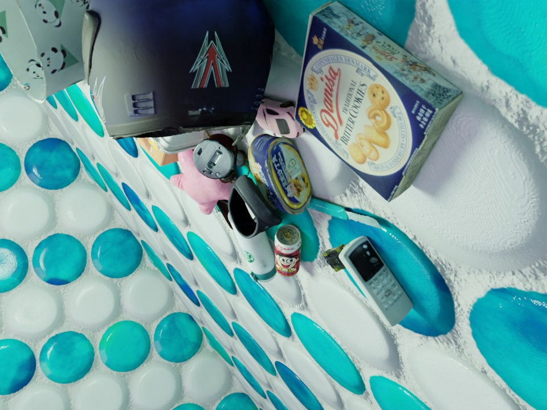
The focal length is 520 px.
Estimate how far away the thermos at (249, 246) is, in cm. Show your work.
Edge pixels: (233, 205), (269, 279)
True span across the view: about 18.8 cm
Span in pixels = sqrt((269 - 233)^2 + (279 - 205)^2) = 82 px
Depth = focal length * true span / span in pixels = 520 * 18.8 / 82 = 119.2 cm
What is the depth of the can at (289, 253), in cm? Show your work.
Edge pixels: (288, 224), (288, 277)
True span across the view: about 10.9 cm
Span in pixels = 277 - 224 = 53 px
Depth = focal length * true span / span in pixels = 520 * 10.9 / 53 = 106.9 cm
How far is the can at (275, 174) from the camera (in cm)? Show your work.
Edge pixels: (260, 134), (298, 214)
True span across the view: about 14.8 cm
Span in pixels = sqrt((298 - 260)^2 + (214 - 134)^2) = 89 px
Depth = focal length * true span / span in pixels = 520 * 14.8 / 89 = 86.5 cm
